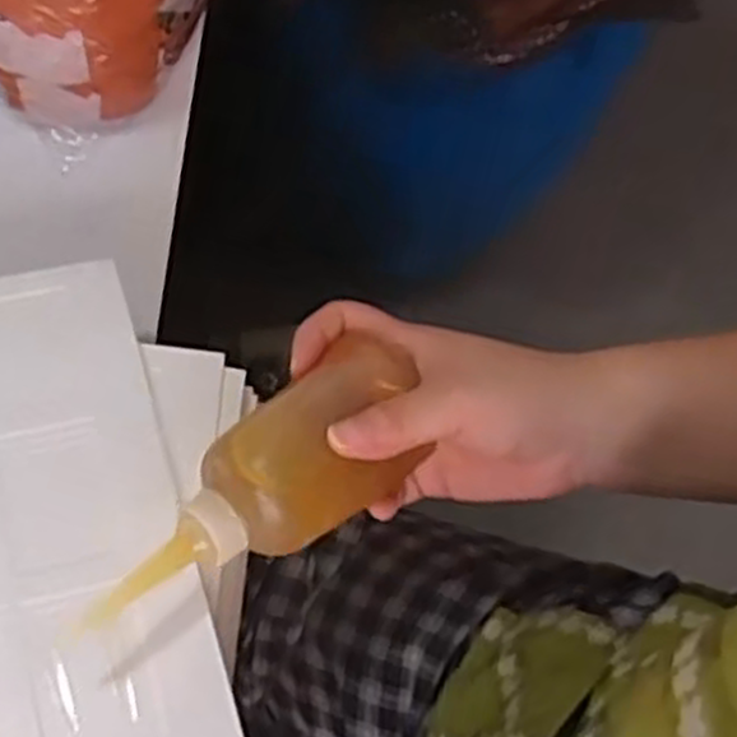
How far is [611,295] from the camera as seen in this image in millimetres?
1456

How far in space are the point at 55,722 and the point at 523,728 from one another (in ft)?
0.70

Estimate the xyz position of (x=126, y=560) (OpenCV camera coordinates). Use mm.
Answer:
(-109, 86, 431)

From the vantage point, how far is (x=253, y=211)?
4.089 feet

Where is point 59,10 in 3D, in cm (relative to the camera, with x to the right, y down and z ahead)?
(-18.0, -20.9, 54.6)

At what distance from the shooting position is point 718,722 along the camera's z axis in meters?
0.28

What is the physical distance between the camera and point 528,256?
4.706ft

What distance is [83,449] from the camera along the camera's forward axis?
1.474ft

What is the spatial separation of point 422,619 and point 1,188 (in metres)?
0.37

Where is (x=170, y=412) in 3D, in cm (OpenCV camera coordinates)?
(-9.9, 2.1, 47.6)

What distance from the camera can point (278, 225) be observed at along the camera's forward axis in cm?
127.2

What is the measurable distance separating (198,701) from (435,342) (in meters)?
0.18

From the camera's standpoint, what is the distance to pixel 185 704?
40.7 centimetres

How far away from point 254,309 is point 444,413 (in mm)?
921

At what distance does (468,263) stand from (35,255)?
90.3 cm

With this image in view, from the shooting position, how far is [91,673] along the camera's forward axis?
40.4cm

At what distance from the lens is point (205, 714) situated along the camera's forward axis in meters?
0.41
